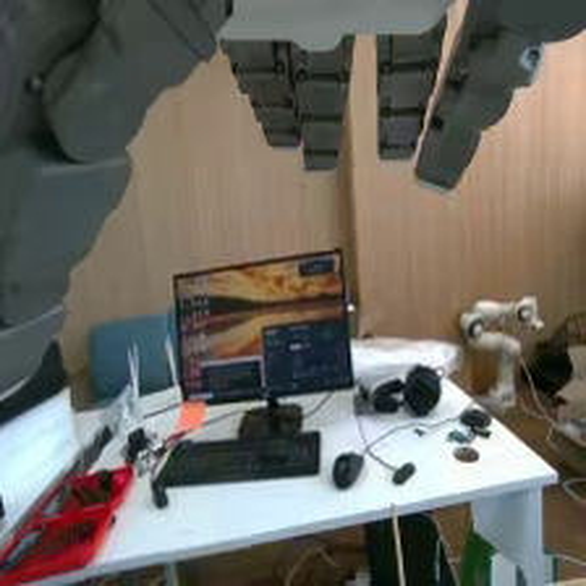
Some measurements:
### Calculate the distance from point 555,325 to point 571,129. Use meters.
1.11 m

### Is point 255,150 more distant from the camera than 7 m?
No

### Let me know the depth of point 95,527. Use meters.
0.81 m

### If you measured from the camera, would point 241,550 or point 555,325 be closer?
Point 241,550

### Based on this photo, what's the distance between point 378,249 and point 255,150 (meters)?
1.05 m

